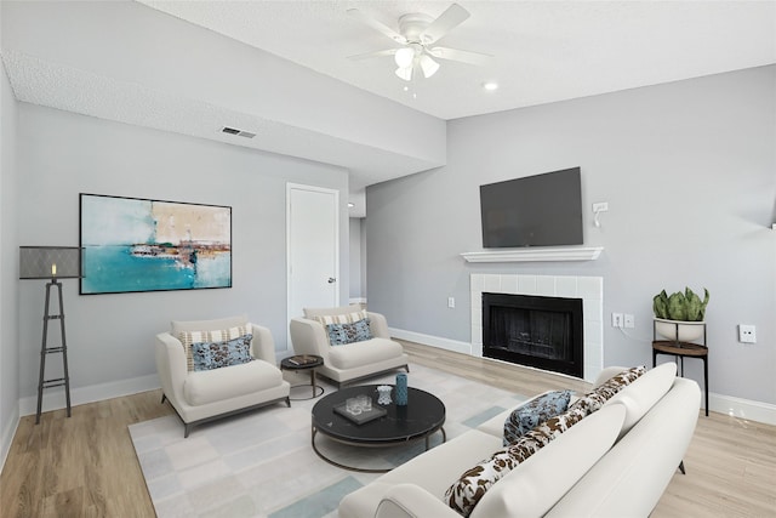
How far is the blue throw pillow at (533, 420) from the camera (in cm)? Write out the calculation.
Endpoints: (503, 433), (570, 391)
Real span: about 34.3 cm
Apparent span = sqrt((570 - 503)^2 + (433 - 391)^2) = 79 px
Focal length: about 380 px
Distance = focal length * real span / apparent span = 380 * 34.3 / 79 = 165.0 cm
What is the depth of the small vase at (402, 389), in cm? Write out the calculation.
Endpoints: (401, 372), (401, 406)
Real span: about 23.6 cm
Apparent span = 406 - 372 = 34 px
Distance = focal length * real span / apparent span = 380 * 23.6 / 34 = 263.8 cm
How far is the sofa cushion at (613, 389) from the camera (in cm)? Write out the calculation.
Endpoints: (579, 411), (644, 366)
Real span: about 35.9 cm
Apparent span = sqrt((644 - 579)^2 + (411 - 366)^2) = 79 px
Distance = focal length * real span / apparent span = 380 * 35.9 / 79 = 172.7 cm
